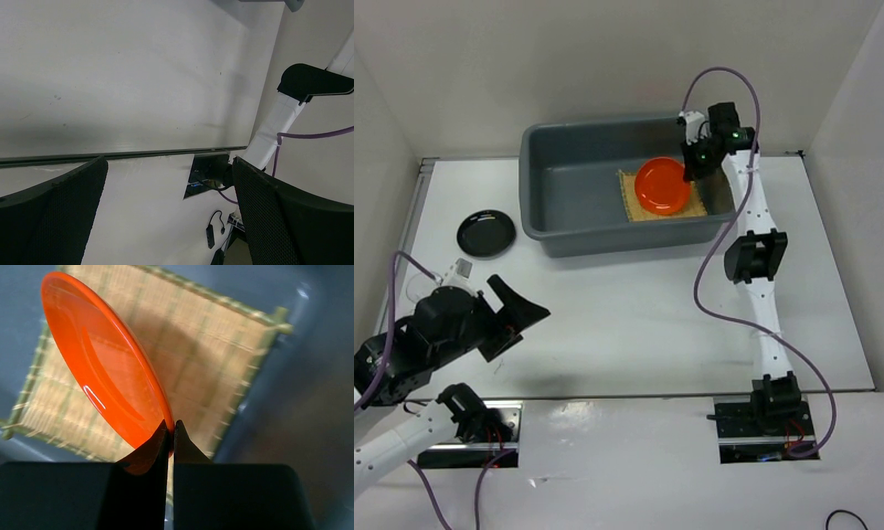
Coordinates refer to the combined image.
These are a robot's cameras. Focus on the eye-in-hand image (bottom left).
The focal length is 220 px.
Query: The plate at (105, 364) and the mat at (221, 358): which of them is farther from the lens? Tell me briefly.
Result: That would be the mat.
Query: Work out how far the mat at (221, 358) is from the plate at (105, 364). Report lengths in mm. Tell me briefly.
Result: It's about 107 mm.
Query: what is distance of the spot at (262, 284) to the camera
Report lengths in mm. Tell me briefly.
Result: It's about 198 mm away.
Query: How far away does the spot at (342, 325) sit from the point where this was shot, in mm? Tell me briefly.
Result: It's roughly 198 mm from the lens.
Query: What depth does the camera see the spot at (289, 360) at, in mm? Tell me briefly.
Result: About 206 mm.
Query: Report the point-to-point distance between the spot at (319, 315) and the spot at (234, 378). Report lengths in mm. Tell me briefly.
Result: About 95 mm apart.
Query: Along the viewing direction, how far away is the spot at (234, 378), in mm? Tell me briefly.
Result: Its depth is about 213 mm.
